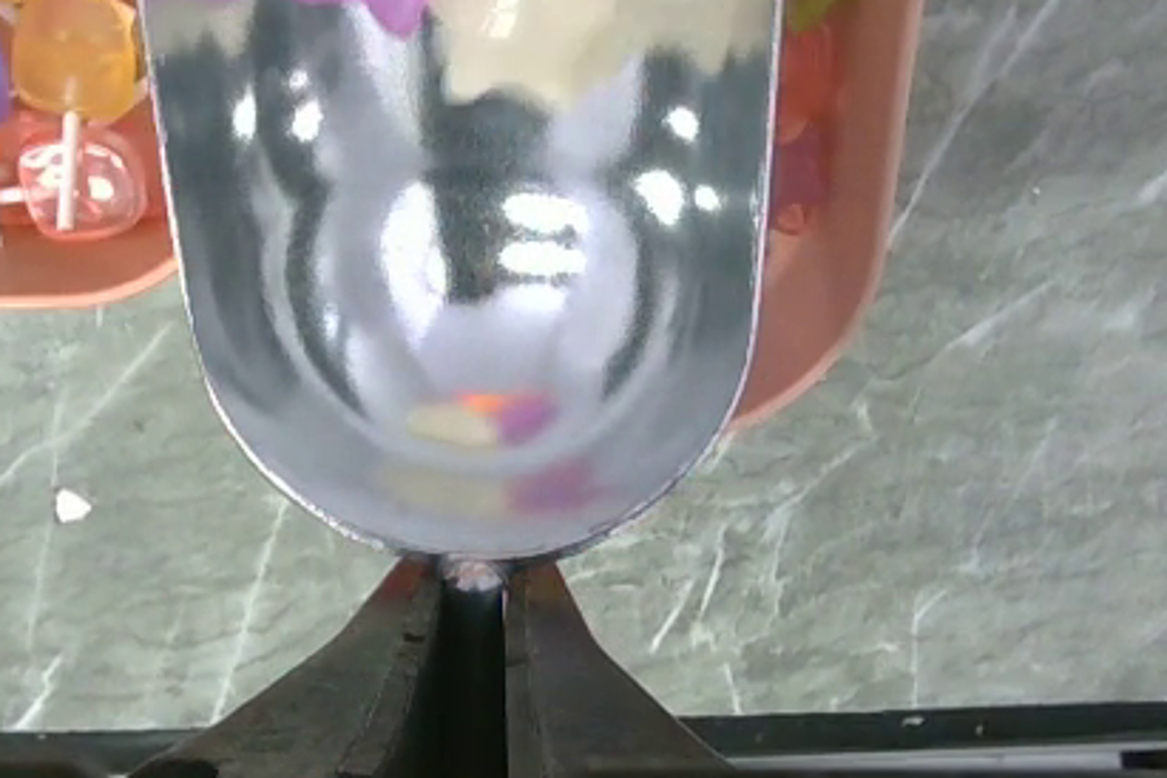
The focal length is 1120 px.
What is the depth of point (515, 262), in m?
0.101
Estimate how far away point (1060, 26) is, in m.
0.207
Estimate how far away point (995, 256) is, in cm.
23.0
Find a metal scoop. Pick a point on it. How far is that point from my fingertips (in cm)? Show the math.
Where the fingertips would meet: pixel (477, 573), depth: about 14.9 cm
Metal scoop: pixel (475, 310), depth: about 10.4 cm
Ahead = object depth - fingertip depth = 10.4 - 14.9 = -4.5 cm
Right of the fingertips: about 0.1 cm
Down from the fingertips: about -3.0 cm
Straight-line distance = sqrt(ahead^2 + right^2 + down^2) = sqrt((-4.5)^2 + 0.1^2 + (-3.0)^2) = 5.4 cm
